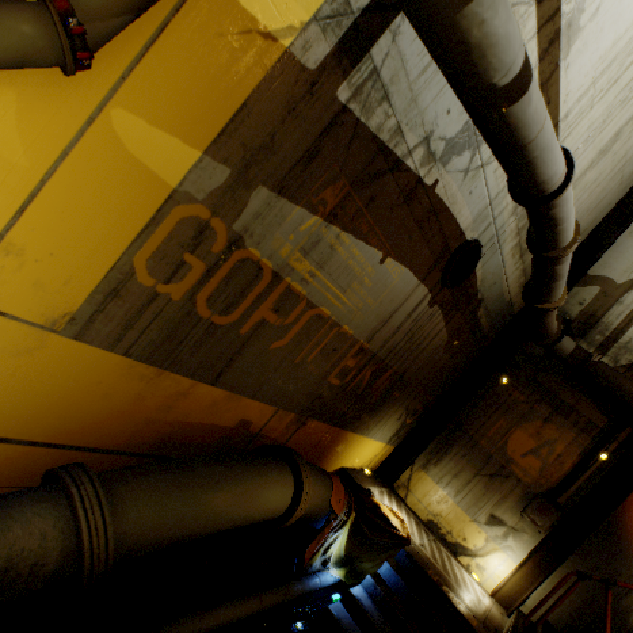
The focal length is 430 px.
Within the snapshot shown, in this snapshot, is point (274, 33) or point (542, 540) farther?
point (542, 540)

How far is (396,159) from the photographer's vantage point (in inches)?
179

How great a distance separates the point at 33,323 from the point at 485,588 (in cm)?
912

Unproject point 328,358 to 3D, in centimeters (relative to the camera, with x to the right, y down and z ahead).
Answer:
(18, 60, 587)

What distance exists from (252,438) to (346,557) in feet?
10.4

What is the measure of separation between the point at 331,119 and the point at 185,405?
3.13 metres

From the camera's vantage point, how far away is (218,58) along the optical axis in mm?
3048

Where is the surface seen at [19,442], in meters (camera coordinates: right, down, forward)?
(-2.46, 1.07, 3.68)

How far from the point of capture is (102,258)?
3.28m

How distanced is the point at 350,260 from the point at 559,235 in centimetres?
259

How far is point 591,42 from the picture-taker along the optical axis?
5507mm

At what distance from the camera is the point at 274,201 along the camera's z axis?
12.9ft

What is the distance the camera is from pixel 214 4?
2.87 meters

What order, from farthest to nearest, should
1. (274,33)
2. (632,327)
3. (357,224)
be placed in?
(632,327) > (357,224) > (274,33)

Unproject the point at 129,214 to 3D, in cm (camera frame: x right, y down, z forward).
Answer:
(-130, -69, 323)

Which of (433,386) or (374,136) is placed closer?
(374,136)

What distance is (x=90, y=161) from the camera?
9.55 feet

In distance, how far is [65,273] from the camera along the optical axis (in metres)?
3.18

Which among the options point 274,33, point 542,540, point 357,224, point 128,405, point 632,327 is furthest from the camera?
point 632,327

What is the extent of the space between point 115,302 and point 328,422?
427 centimetres

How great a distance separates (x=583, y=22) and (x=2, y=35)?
5.81 m

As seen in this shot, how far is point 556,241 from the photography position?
535cm

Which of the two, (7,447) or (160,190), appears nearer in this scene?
(160,190)
